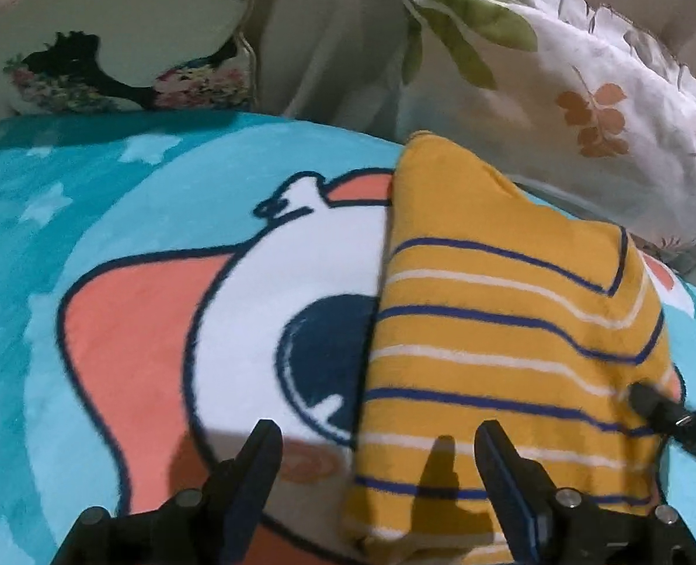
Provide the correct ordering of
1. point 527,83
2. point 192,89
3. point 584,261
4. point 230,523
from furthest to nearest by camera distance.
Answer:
point 192,89, point 527,83, point 584,261, point 230,523

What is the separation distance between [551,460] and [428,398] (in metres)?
0.07

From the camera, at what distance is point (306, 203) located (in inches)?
10.00

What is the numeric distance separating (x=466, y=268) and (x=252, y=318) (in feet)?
0.40

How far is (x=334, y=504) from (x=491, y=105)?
30.6cm

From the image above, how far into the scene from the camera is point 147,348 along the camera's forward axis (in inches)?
7.24

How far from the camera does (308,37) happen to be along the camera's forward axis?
28.1 centimetres

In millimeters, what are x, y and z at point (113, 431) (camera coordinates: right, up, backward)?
(-133, -76, -156)

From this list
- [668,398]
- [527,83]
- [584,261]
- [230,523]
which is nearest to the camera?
[230,523]

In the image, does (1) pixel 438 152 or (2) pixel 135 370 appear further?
(1) pixel 438 152

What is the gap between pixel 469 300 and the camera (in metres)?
0.17

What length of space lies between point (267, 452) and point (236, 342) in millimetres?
105

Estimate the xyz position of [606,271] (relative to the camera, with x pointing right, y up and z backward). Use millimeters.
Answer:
(165, 13, -189)

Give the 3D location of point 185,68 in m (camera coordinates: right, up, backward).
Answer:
(-0.141, 0.187, -0.246)

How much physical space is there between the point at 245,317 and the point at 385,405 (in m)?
0.10

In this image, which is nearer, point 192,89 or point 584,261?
point 584,261

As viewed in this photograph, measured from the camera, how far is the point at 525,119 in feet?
0.83

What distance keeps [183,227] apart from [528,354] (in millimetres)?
227

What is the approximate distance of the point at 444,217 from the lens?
20.7 centimetres

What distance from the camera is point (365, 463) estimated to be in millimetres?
140

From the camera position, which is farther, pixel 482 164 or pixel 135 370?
pixel 482 164

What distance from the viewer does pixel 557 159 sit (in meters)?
0.27

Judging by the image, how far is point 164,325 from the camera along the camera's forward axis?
0.631 ft
